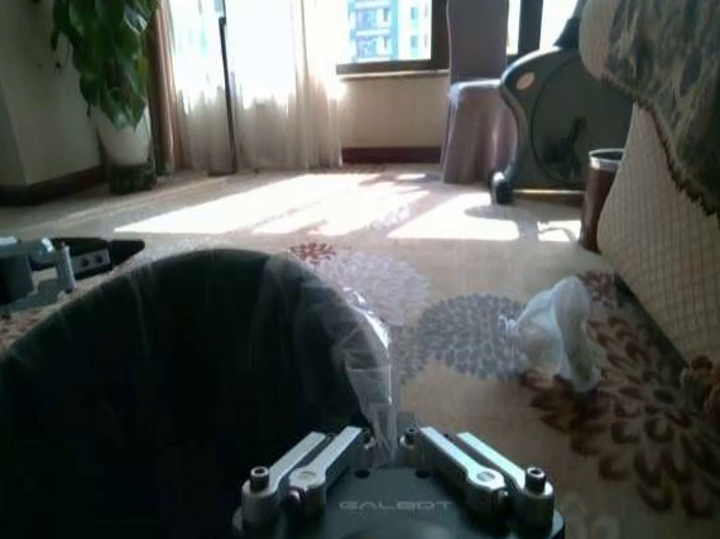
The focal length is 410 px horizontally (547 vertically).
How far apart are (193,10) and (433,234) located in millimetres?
2456

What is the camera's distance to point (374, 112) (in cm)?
305.9

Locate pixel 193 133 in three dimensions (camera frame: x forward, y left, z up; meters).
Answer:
(3.328, 1.335, 0.817)

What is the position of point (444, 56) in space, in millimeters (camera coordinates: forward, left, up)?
(2993, -601, 1145)

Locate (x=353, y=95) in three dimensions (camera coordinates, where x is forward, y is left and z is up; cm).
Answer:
(306.2, 5.4, 95.6)

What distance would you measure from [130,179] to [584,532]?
2.92 metres

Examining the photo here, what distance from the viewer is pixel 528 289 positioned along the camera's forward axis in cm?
126.0

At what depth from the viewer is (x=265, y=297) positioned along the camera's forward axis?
24.8 centimetres

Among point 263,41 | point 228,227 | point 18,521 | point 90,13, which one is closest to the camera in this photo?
point 18,521

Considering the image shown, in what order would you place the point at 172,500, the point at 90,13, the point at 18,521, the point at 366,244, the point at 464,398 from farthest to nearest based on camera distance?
1. the point at 90,13
2. the point at 366,244
3. the point at 464,398
4. the point at 172,500
5. the point at 18,521

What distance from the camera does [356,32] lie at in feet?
10.15

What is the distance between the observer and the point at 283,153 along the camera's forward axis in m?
3.14

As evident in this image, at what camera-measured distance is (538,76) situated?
6.614ft

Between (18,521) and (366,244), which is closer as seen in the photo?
(18,521)

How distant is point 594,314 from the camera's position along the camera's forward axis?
3.665 ft

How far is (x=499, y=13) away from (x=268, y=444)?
2952 mm

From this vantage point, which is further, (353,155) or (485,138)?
(353,155)

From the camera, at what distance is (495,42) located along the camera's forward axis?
2.72 m

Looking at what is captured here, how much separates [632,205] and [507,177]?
3.599 ft

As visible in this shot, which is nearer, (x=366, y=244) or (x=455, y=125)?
(x=366, y=244)

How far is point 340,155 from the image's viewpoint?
122.97 inches

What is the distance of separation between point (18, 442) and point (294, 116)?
298.6cm

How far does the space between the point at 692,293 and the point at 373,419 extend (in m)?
0.89
